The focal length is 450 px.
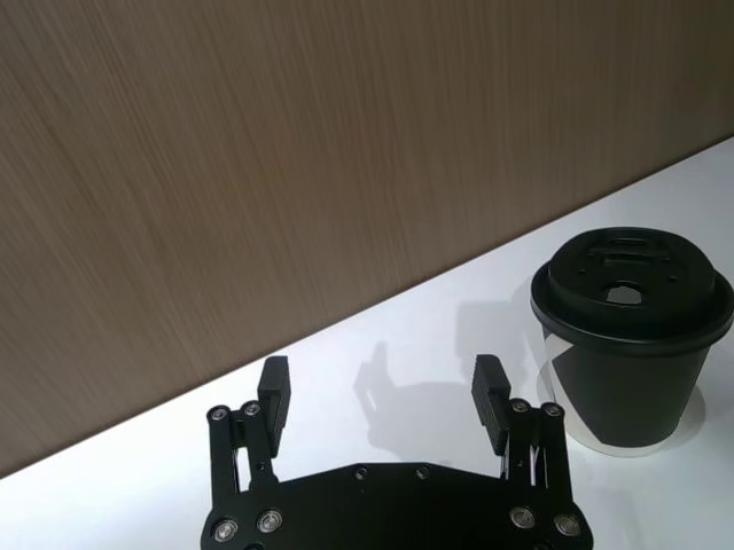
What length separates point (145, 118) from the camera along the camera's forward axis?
0.286 meters

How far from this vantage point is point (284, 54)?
12.20 inches

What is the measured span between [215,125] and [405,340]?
21.8 centimetres

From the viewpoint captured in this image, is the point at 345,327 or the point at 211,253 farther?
the point at 345,327

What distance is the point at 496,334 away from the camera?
35.7 cm

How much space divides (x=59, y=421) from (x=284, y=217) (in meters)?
0.229

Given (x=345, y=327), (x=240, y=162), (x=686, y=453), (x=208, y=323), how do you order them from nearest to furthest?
(x=686, y=453)
(x=240, y=162)
(x=208, y=323)
(x=345, y=327)

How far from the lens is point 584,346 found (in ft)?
0.673

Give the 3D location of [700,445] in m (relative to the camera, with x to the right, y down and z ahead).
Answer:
(0.181, 0.091, 0.242)

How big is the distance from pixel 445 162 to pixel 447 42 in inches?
3.83

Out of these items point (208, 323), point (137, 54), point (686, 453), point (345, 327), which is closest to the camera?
point (686, 453)

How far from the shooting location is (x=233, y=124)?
12.29 inches

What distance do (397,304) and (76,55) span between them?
0.298m

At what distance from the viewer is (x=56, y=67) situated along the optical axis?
25.6 centimetres

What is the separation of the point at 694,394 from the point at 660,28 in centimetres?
40.2

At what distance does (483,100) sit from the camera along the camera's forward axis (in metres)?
0.400

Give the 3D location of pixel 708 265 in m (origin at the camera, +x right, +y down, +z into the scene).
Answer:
(0.156, -0.005, 0.203)

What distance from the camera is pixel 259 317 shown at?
383 mm

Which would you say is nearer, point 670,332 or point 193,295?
point 670,332

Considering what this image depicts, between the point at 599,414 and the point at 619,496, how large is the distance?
0.137 feet

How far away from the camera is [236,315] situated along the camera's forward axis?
0.371 metres

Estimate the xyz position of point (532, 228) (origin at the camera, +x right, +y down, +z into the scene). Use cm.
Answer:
(18.5, -5.4, 50.0)
